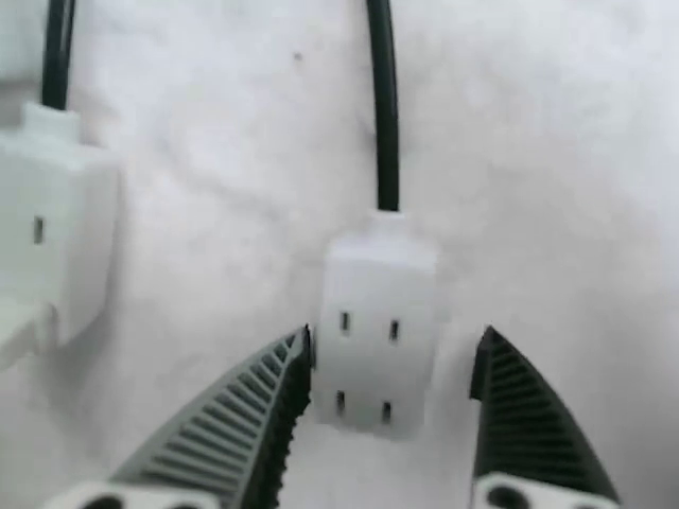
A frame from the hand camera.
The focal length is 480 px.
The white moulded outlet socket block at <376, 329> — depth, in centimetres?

11.1

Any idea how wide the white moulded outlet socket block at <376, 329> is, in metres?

0.027

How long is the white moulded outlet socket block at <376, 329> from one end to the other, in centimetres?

5.4

